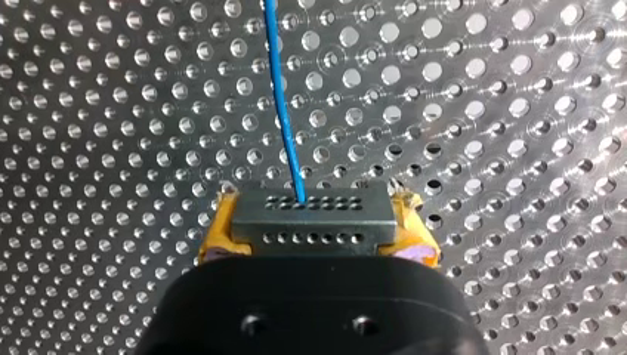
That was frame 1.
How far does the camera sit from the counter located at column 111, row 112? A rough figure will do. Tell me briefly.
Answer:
Its depth is about 276 millimeters.
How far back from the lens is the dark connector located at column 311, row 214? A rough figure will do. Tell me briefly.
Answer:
I'd estimate 119 millimeters.
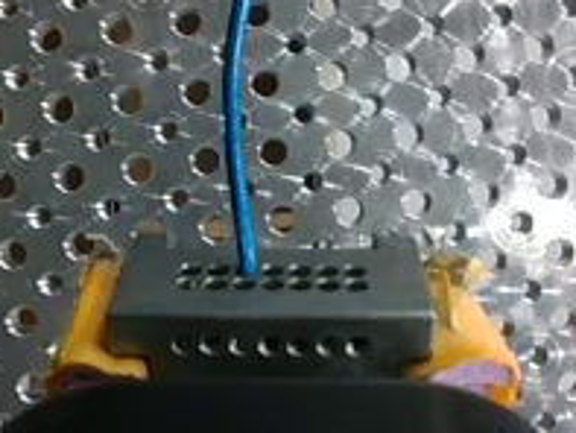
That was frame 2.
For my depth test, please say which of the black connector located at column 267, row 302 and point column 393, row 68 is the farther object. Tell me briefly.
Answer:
Point column 393, row 68 is deeper.
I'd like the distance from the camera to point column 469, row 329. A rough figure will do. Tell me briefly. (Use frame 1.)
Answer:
It's 76 millimeters away.
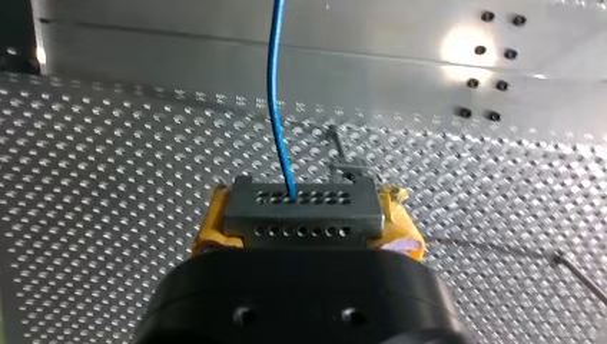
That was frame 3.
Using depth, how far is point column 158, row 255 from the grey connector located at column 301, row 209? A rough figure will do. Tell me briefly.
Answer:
419 millimeters
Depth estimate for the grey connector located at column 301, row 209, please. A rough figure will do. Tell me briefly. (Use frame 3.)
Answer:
The camera is 119 millimeters from the grey connector located at column 301, row 209.
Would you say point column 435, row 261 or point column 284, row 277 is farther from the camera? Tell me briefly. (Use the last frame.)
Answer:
Point column 435, row 261 sits farther back.
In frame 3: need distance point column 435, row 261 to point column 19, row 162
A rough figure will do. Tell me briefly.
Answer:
approx 470 millimeters
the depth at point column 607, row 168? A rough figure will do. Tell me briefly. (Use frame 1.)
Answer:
215 millimeters or so.
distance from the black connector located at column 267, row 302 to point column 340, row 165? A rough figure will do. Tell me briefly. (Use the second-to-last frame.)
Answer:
About 145 millimeters apart.
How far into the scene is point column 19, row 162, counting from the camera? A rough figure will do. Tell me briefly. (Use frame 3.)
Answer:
451 millimeters, roughly.
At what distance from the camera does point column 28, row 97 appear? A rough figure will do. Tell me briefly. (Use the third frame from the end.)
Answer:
284 millimeters, roughly.
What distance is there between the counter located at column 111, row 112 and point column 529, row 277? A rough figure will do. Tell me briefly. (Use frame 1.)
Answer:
Estimated: 263 millimeters.
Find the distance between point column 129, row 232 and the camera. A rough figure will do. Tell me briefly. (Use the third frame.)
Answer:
About 483 millimeters.
